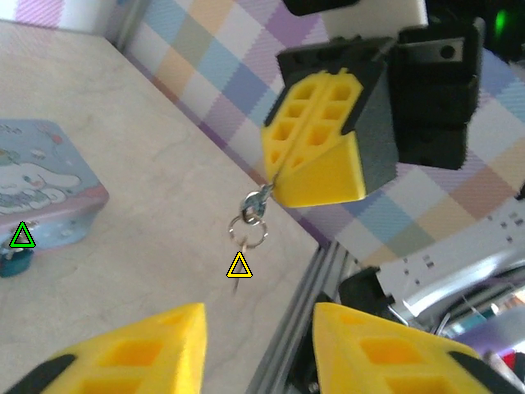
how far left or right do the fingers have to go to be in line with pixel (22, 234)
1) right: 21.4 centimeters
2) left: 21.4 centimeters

2)

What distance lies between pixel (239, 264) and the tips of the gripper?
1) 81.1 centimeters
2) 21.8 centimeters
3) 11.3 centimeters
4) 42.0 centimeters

4)

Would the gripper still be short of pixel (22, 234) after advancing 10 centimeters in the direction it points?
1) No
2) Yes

2)

